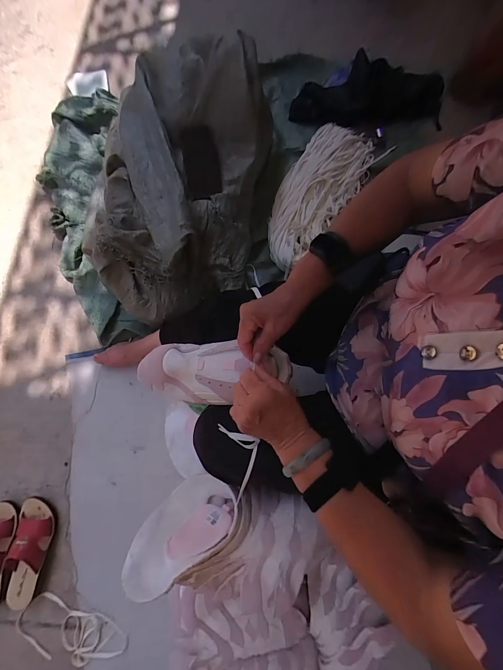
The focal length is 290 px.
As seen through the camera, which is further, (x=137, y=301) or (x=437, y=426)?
(x=137, y=301)

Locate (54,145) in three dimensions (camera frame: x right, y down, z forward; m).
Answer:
(-0.673, -0.647, 0.996)

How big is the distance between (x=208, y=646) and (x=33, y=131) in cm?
163.0

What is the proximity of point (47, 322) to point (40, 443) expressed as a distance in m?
0.341

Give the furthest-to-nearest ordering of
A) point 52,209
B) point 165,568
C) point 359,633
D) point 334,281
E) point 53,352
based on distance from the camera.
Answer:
1. point 52,209
2. point 53,352
3. point 359,633
4. point 165,568
5. point 334,281

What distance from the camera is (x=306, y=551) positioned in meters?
0.486

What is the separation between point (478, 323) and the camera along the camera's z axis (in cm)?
23.2

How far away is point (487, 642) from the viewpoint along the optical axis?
19.9 centimetres

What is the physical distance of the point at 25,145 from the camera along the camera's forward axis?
3.440 feet

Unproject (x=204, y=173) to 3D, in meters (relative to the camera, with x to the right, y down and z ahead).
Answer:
(-0.125, -0.425, 0.769)

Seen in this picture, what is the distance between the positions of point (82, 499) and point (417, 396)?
840mm

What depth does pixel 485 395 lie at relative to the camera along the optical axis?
8.76 inches

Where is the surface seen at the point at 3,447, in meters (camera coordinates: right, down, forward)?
(-0.665, 0.300, 0.782)

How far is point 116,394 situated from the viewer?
79.8cm

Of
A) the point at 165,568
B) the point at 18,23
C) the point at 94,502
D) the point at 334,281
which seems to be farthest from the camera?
the point at 18,23

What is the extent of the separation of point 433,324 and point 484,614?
0.215 metres

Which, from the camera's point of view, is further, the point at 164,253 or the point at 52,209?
the point at 52,209

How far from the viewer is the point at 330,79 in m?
1.006

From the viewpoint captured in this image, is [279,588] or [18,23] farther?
[18,23]

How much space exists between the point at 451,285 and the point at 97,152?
1.173 meters

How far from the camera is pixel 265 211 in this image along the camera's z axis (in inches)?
35.11

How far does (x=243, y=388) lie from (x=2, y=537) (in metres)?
0.796

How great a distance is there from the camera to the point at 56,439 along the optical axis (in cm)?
78.8
